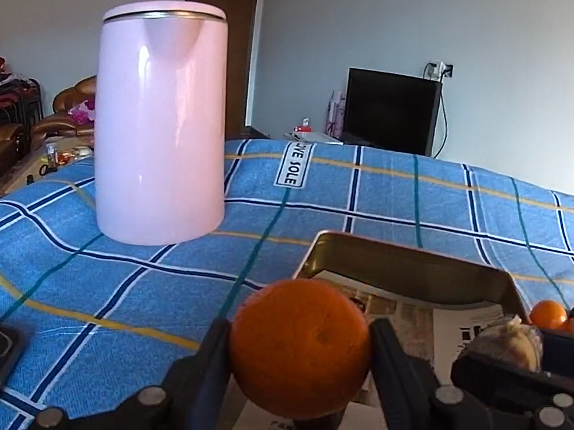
Give the 3D distance separating the orange at (299, 339) and the tall pink kettle at (163, 52). Roughly is fine. Write numbers in words. -> twenty-five centimetres
Order the orange at (299, 339) and the tall pink kettle by distance to the camera: which is closest? -> the orange
Find the true width of the orange at (299, 339). Roughly is fine. Write numbers in words. -> four centimetres
